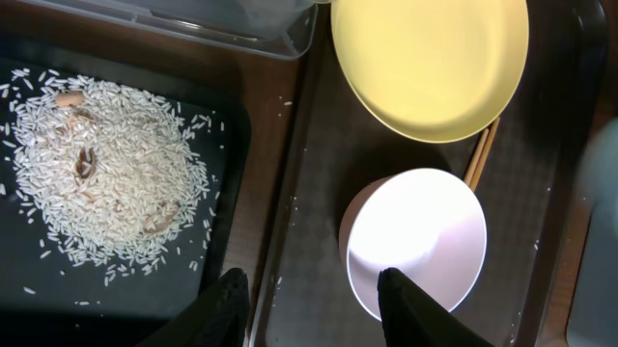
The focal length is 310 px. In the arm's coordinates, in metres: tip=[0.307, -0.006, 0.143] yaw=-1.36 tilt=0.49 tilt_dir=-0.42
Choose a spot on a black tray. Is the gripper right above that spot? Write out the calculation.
Black tray: at (142, 300)
Going straight down, the gripper lands at: (250, 205)
Offset right in the picture ≈ -0.077 m
Offset up in the picture ≈ -0.064 m
Picture right, in the arm's axes = (cos(yaw), sin(yaw)) = (cos(-1.36), sin(-1.36)) = (0.209, -0.978)
Picture up, in the arm's axes = (-sin(yaw), cos(yaw)) = (0.978, 0.209)
Move = offset right × picture right + offset up × picture up = -0.077 × (0.209, -0.978) + (-0.064) × (0.978, 0.209) = (-0.079, 0.062) m
New position = tip + move = (0.307, -0.006) + (-0.079, 0.062) = (0.228, 0.056) m
Distance to move = √((-0.079)² + 0.062²) = 0.100 m
Lined up (within 0.02 m)? 0.100 ≥ 0.02, so no
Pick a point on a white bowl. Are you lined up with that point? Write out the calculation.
White bowl: at (412, 229)
Going straight down, the gripper lands at: (250, 205)
Offset right in the picture ≈ 0.140 m
Offset up in the picture ≈ -0.026 m
Picture right, in the arm's axes = (cos(yaw), sin(yaw)) = (cos(-1.36), sin(-1.36)) = (0.209, -0.978)
Picture up, in the arm's axes = (-sin(yaw), cos(yaw)) = (0.978, 0.209)
Move = offset right × picture right + offset up × picture up = 0.140 × (0.209, -0.978) + (-0.026) × (0.978, 0.209) = (0.004, -0.142) m
New position = tip + move = (0.307, -0.006) + (0.004, -0.142) = (0.311, -0.148) m
Distance to move = √(0.004² + (-0.142)²) = 0.142 m
Lined up (within 0.02 m)? 0.142 ≥ 0.02, so no
